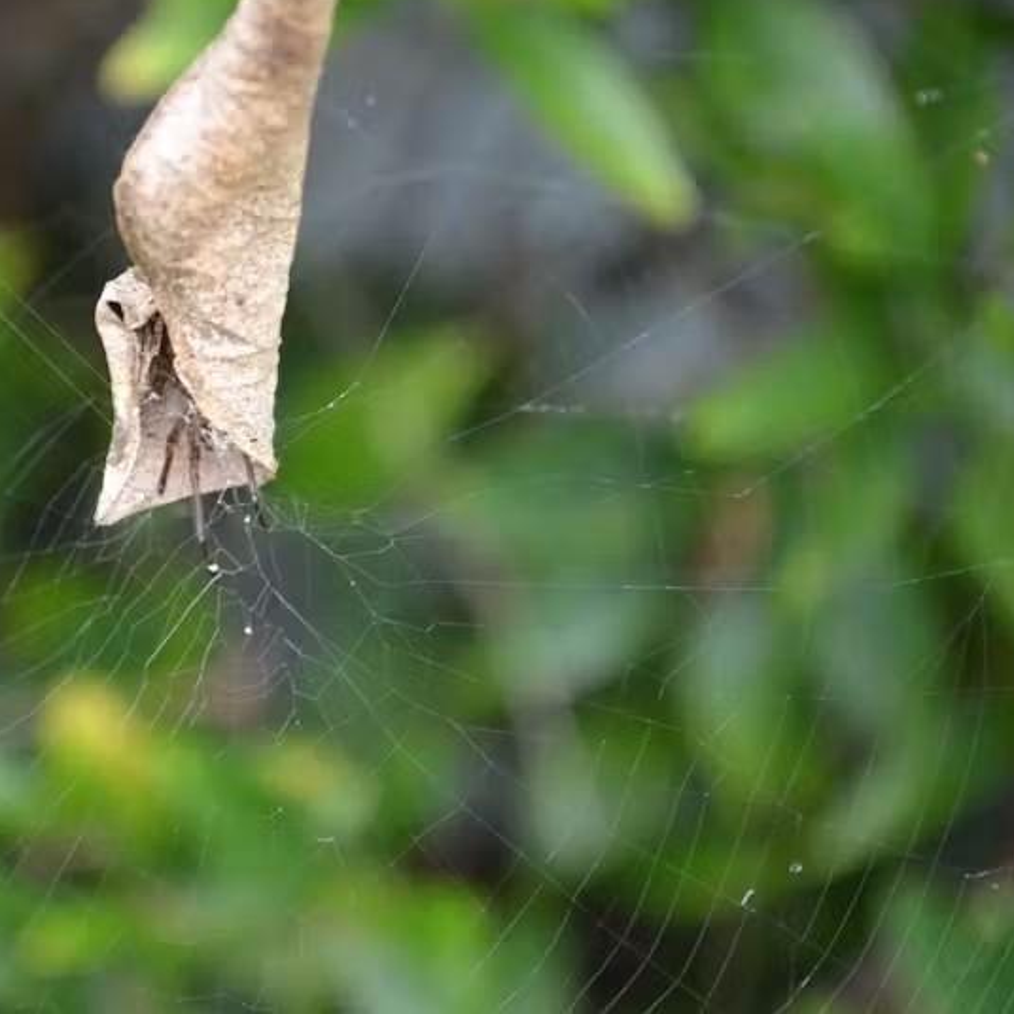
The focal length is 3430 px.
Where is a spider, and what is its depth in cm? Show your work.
Location: (195, 447)
Opposite edges: (176, 419), (265, 528)
Apparent span = √((265 − 176)² + (528 − 419)²) = 141 px
True span ≈ 1.3 cm
Distance from the camera = focal length × true span / apparent span = 3430 × 1.3 / 141 = 31.6 cm
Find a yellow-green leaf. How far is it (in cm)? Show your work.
Location: (589, 104)
Opposite edges: (481, 0), (693, 216)
Apparent span = √((693 − 481)² + (216 − 0)²) = 303 px
True span ≈ 4.2 cm
Distance from the camera = focal length × true span / apparent span = 3430 × 4.2 / 303 = 47.5 cm
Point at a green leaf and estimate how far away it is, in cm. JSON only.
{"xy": [818, 123], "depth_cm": 50.5}
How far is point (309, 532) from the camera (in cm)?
47.0
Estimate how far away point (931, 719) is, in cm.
49.1
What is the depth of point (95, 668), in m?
0.514
